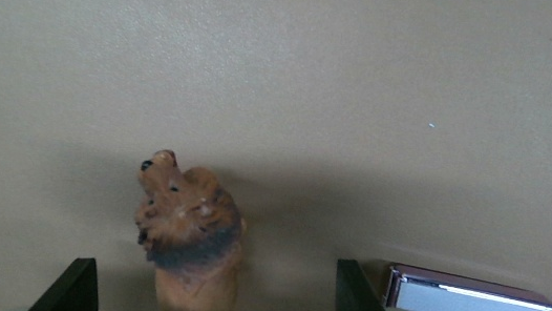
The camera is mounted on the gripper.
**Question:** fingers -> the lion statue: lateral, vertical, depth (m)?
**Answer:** Left 0.008 m, then up 0.014 m, then back 0.025 m.

